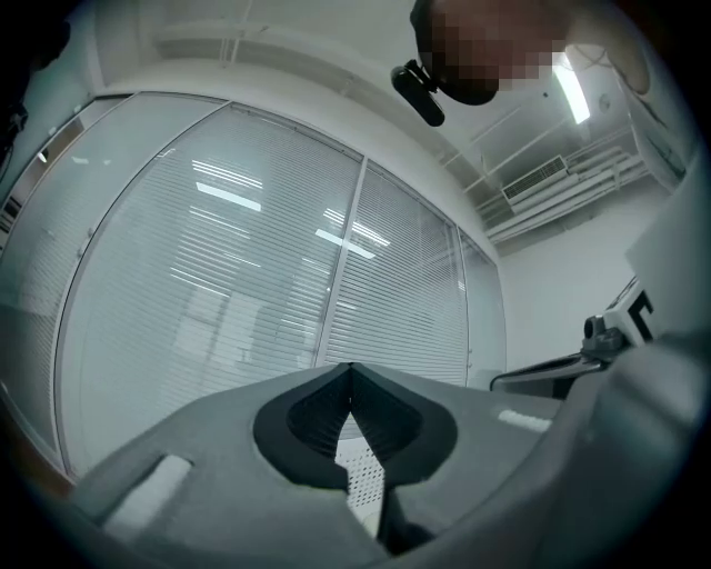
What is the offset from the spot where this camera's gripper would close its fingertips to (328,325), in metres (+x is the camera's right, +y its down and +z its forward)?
(-0.112, 0.108, 0.519)

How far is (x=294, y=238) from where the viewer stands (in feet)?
2.184

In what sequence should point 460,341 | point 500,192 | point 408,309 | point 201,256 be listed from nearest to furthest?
point 201,256 < point 408,309 < point 460,341 < point 500,192

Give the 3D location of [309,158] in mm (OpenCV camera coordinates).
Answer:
(-271, -736, 835)

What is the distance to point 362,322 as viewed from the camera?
2.341ft

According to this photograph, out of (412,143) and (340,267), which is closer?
(340,267)

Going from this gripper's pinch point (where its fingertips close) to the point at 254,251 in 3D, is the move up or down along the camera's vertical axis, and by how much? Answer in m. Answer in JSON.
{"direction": "up", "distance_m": 0.172}

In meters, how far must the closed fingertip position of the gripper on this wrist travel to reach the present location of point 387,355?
0.689

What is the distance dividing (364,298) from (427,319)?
1.419 ft

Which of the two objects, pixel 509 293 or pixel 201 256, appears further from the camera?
pixel 509 293

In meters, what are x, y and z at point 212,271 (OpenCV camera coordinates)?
(-0.493, -0.040, 0.477)

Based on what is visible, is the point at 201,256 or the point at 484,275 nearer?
the point at 201,256

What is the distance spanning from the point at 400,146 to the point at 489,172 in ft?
3.801

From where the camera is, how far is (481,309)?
132.5cm

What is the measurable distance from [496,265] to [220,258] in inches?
109.25

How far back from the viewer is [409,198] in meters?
1.211

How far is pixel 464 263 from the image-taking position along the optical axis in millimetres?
1365

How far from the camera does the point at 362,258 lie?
81.1cm

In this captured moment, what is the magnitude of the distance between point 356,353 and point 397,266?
0.516 metres

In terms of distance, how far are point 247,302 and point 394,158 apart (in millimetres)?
1618

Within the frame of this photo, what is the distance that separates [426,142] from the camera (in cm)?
173.3

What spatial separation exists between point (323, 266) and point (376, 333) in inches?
14.83

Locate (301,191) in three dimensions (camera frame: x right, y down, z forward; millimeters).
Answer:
(-265, -451, 745)

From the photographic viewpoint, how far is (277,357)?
0.514 metres

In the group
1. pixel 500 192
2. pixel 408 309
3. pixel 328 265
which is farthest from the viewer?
pixel 500 192

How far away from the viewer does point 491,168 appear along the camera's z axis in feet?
5.307

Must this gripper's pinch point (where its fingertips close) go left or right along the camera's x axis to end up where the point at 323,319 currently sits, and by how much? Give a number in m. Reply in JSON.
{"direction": "left", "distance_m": 0.130}
